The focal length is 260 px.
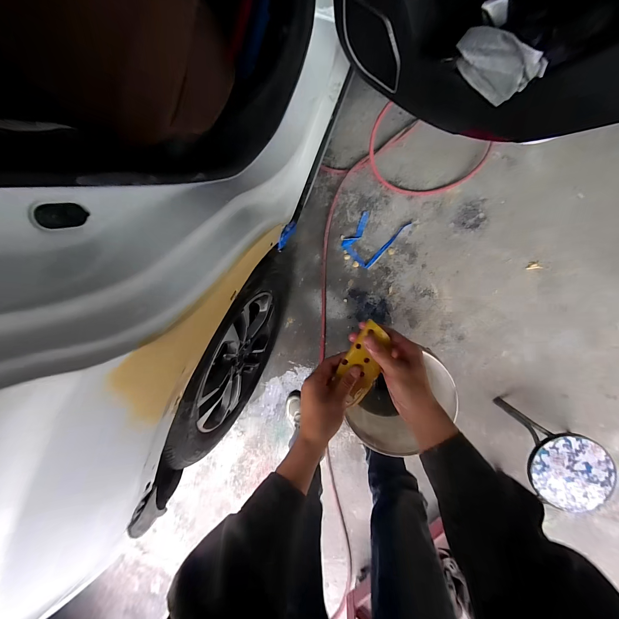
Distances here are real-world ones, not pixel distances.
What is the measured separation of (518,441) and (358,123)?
134.2 cm

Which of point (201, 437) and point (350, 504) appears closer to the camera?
point (201, 437)

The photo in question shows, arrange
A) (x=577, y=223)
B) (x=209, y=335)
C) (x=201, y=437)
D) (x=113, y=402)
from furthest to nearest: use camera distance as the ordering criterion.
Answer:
(x=577, y=223) > (x=201, y=437) > (x=209, y=335) > (x=113, y=402)

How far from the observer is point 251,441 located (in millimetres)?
1107

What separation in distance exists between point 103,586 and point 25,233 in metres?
1.61

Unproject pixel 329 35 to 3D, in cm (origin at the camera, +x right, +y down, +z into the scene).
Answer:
(5.2, -70.5, 67.6)

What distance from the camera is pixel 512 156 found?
0.91 metres

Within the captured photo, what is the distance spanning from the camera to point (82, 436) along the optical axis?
264 millimetres

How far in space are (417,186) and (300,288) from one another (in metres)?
0.60

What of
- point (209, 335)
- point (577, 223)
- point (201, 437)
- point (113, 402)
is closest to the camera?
point (113, 402)

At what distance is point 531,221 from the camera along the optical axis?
36.69 inches

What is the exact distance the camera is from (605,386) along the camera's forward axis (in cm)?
90.9

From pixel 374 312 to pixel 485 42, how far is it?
76.7 centimetres

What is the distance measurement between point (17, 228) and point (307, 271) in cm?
82.4

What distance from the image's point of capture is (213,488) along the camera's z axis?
1094 millimetres

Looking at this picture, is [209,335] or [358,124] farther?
[358,124]

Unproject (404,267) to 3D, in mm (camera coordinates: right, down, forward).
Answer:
(371, -162, 1020)

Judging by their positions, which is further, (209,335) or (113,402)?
(209,335)

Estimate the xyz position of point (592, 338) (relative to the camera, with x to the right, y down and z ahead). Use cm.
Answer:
(98.9, 10.3, 91.7)

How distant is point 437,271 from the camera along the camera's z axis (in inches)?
39.43

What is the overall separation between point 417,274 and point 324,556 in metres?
1.17

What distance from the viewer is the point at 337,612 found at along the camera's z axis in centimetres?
101.5

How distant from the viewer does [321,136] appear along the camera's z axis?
740mm
